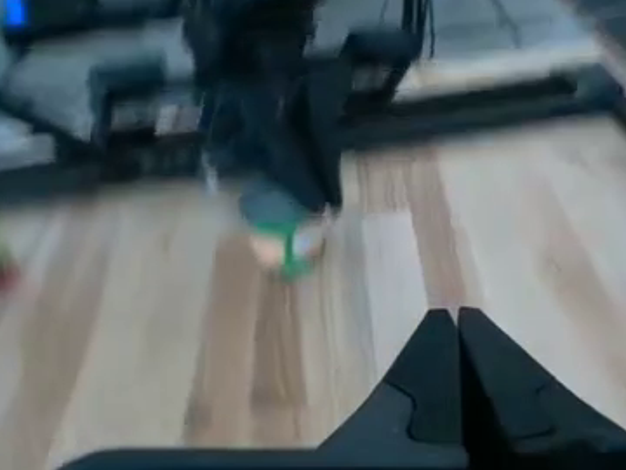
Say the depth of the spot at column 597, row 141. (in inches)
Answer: Looks like 20.9 inches.
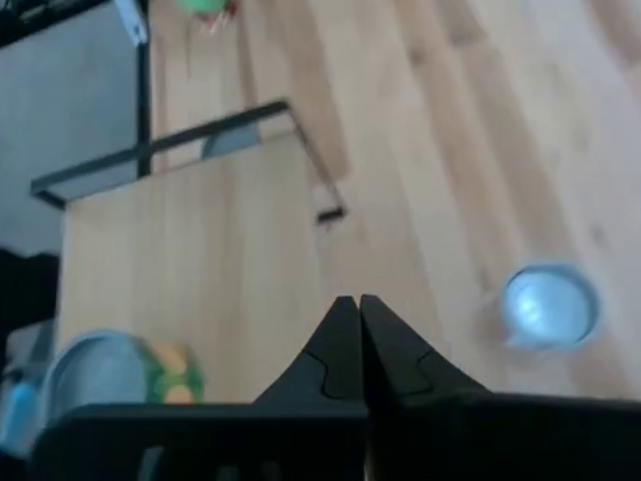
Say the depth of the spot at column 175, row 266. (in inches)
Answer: Looks like 11.3 inches.
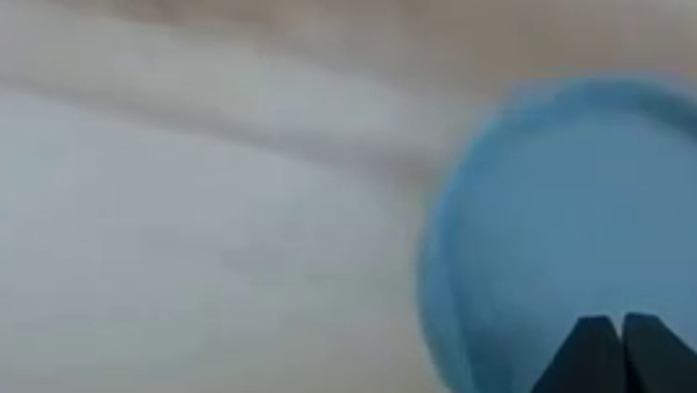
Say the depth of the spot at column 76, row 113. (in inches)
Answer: Looks like 7.1 inches.
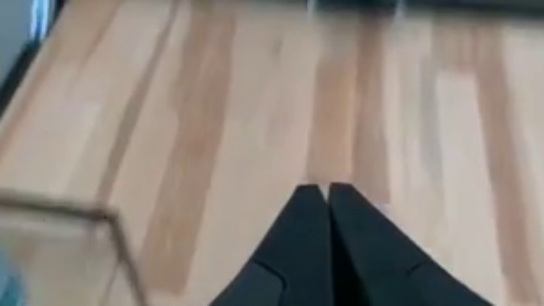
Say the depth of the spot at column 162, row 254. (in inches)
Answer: Looks like 20.2 inches.
